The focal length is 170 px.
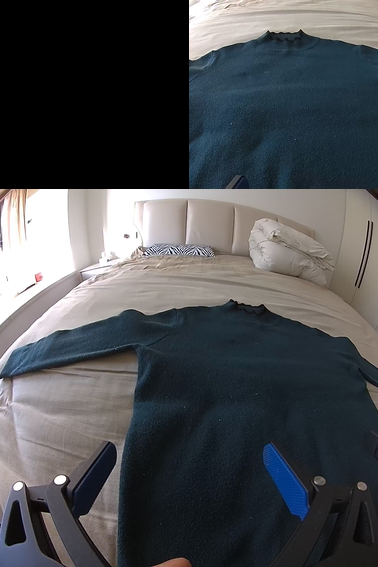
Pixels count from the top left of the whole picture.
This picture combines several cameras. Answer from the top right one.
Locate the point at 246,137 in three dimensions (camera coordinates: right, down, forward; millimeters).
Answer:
(-61, 67, 275)

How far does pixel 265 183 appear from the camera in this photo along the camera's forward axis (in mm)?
214

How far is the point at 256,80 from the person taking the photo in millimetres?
378

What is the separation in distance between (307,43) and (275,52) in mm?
93

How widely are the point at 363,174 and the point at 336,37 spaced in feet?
1.42

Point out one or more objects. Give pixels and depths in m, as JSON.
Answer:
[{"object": "dark green sweater", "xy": [294, 126], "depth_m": 0.276}]

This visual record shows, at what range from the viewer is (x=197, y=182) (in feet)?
0.73

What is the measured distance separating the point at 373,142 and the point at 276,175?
0.15 metres

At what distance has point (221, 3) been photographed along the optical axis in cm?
112.0

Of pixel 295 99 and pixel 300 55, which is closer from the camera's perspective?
pixel 295 99

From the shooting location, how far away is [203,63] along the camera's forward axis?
473mm

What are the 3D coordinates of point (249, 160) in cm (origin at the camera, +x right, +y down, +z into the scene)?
(-5.2, 9.4, 24.4)

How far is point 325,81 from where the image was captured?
34.6cm

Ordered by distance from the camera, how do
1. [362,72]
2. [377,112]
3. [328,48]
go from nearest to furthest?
[377,112]
[362,72]
[328,48]

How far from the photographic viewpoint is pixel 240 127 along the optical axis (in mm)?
290

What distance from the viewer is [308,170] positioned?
0.718ft

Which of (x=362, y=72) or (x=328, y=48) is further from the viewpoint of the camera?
(x=328, y=48)

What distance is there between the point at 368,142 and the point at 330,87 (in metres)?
0.13
